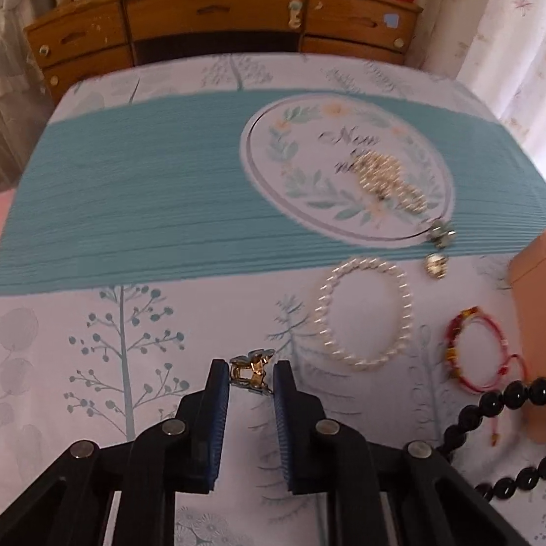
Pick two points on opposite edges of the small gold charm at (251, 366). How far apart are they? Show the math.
Actual span ≈ 2.3 cm
Opposite edges: (250, 390), (252, 350)
Apparent span = √((252 − 250)² + (390 − 350)²) = 40 px
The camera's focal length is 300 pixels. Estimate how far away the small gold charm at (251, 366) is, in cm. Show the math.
Distance from the camera = focal length × actual span / apparent span = 300 × 2.3 / 40 = 17.2 cm
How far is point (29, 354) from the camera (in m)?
0.168
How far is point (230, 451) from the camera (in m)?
0.150
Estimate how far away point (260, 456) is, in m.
0.149
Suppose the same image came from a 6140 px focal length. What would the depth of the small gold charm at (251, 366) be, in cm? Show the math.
Distance from the camera = focal length × actual span / apparent span = 6140 × 2.3 / 40 = 353.0 cm
